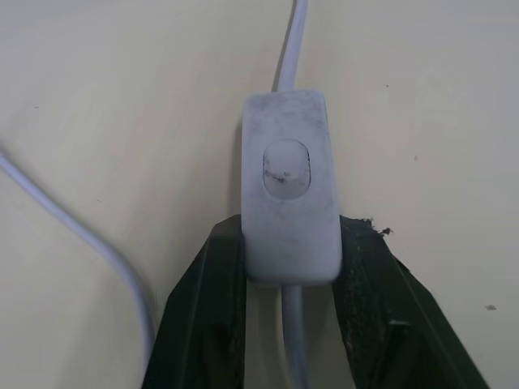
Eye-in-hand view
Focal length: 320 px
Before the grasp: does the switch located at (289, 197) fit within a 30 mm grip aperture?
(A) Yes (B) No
(A)
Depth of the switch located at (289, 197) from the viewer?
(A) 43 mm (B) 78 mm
(B)
